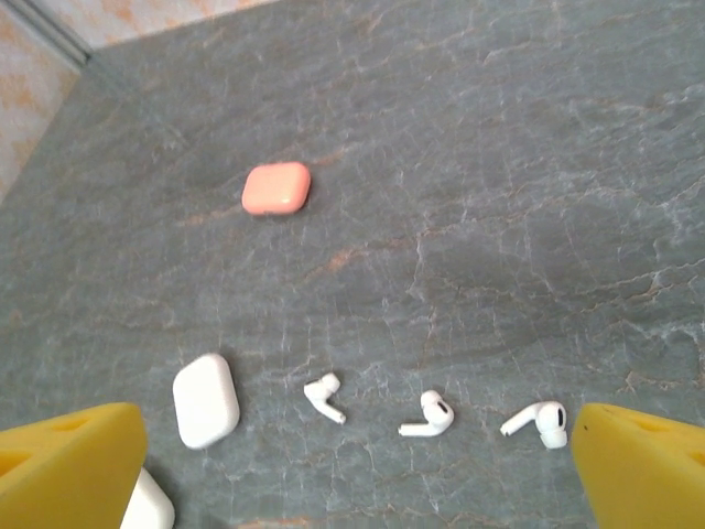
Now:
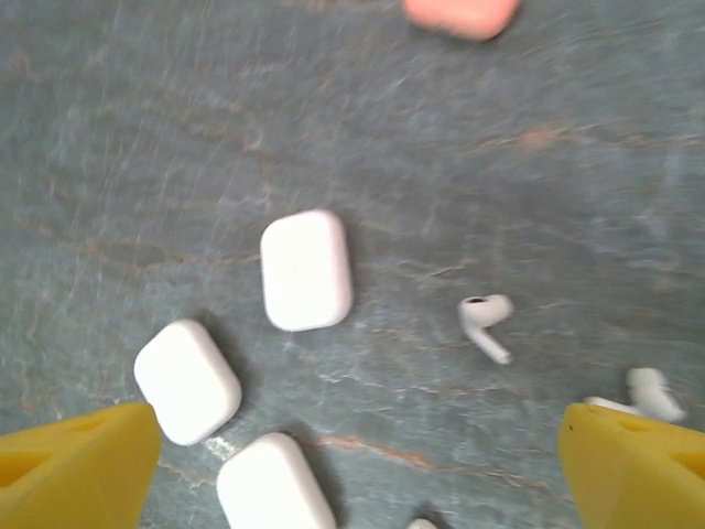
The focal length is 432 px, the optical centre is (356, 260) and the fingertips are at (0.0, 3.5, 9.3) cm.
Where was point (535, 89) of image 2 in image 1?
[332, 230]
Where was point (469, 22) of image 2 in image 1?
[282, 205]
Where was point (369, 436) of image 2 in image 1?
[268, 514]
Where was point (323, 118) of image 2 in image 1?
[210, 291]
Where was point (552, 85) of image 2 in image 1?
[341, 224]
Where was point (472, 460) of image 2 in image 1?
[339, 506]
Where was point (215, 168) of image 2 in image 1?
[146, 347]
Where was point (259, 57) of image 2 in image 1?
[167, 265]
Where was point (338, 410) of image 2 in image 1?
[244, 500]
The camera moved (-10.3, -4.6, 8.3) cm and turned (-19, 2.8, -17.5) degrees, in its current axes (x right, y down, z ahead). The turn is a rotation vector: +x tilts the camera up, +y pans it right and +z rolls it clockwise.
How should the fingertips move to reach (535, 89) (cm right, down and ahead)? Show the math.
Same point in image 1: (332, 230)
Lens distortion: small
With the camera's turn undone = (332, 230) rotated by (19, -2.8, 17.5) degrees = (342, 69)
Shift in x = 342 - 535 = -193 px
Pixels from centre = 342 - 356 = -14 px
Depth = (focal length × move right - pixels from centre × move ahead) / shift = (432 × (-10.3) - (-14) × 8.3) / (-193) = (-4449.6 - (-116.2)) / (-193) = -4333.4 / (-193) = 22.5 cm
Right of the camera ≈ 9.4 cm
Down from the camera ≈ -9.0 cm
From the fingertips = (right, down, depth) - fingertips = (9.4, -9.0, 22.5) - (0.0, 3.5, 9.3) = (9.4, -12.5, 13.2) cm
Between the fingers? no
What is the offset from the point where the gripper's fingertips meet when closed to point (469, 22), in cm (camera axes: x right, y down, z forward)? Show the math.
Same point in image 1: (282, 205)
Lens distortion: small
With the camera's turn undone = (282, 205) rotated by (19, -2.8, 17.5) degrees = (297, 21)
Shift in x = 297 - 469 = -172 px
Pixels from centre = 297 - 356 = -59 px
Depth = (focal length × move right - pixels from centre × move ahead) / shift = (432 × (-10.3) - (-59) × 8.3) / (-172) = (-4449.6 - (-489.7)) / (-172) = -3959.9 / (-172) = 23.0 cm
Right of the camera ≈ 6.1 cm
Down from the camera ≈ -12.8 cm
From the fingertips = (right, down, depth) - fingertips = (6.1, -12.8, 23.0) - (0.0, 3.5, 9.3) = (6.1, -16.3, 13.7) cm
Between the fingers? no
